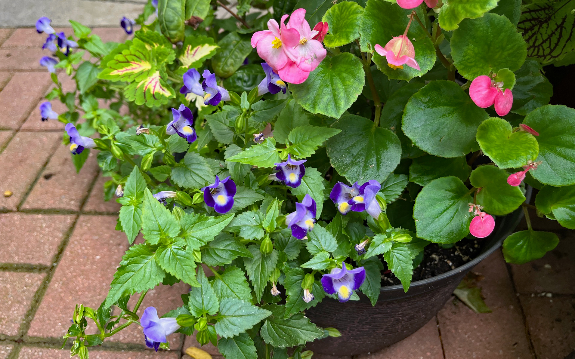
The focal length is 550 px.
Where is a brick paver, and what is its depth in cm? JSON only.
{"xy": [80, 274], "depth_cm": 77.1}
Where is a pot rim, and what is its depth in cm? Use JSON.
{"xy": [500, 236], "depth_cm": 57.9}
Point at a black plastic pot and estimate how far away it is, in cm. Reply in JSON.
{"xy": [397, 305], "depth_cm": 57.2}
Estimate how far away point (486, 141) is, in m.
0.47
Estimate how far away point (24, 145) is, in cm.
93.1
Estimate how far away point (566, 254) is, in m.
0.78
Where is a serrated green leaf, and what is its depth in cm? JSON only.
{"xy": [331, 85], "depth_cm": 48.6}
